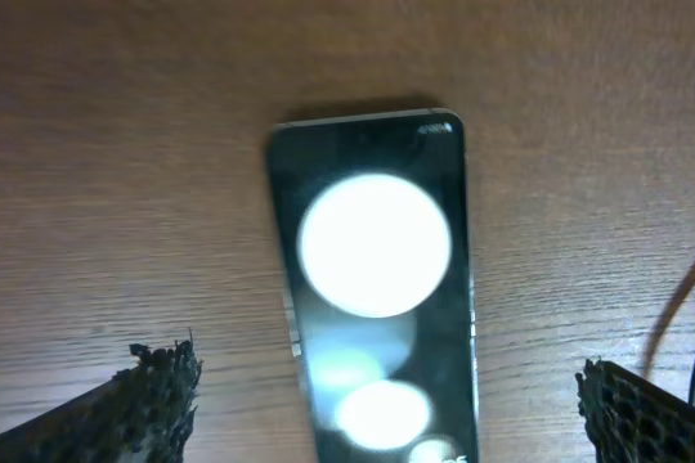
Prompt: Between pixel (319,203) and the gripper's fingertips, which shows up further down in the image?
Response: The gripper's fingertips.

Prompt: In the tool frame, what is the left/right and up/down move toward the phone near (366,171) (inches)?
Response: Left 0.4in, up 1.0in.

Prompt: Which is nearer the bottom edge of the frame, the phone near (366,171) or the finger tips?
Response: The finger tips.

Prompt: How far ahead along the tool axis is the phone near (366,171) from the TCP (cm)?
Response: Around 7.2cm.

